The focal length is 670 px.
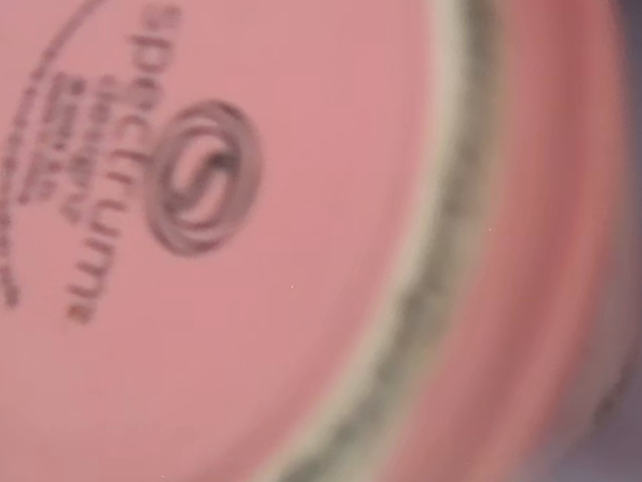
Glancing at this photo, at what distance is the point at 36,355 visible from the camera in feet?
0.190

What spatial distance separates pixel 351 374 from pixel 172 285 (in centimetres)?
1.7

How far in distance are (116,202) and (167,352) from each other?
0.045ft

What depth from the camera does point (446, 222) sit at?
0.042 meters

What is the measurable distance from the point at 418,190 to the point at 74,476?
0.110 feet

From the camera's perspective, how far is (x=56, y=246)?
0.060 meters

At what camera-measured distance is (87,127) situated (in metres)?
0.061

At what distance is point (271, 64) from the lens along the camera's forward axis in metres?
0.052

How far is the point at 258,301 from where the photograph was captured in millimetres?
48

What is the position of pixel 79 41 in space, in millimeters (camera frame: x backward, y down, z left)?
(-64, -18, 23)

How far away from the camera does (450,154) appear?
4.3cm

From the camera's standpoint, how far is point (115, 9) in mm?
62

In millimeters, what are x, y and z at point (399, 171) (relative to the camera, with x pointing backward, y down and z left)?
(-44, -4, -5)

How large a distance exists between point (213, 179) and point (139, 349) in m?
0.014

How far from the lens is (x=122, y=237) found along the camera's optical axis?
0.056 metres

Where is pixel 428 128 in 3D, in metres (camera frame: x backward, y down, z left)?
(-0.043, -0.007, -0.007)
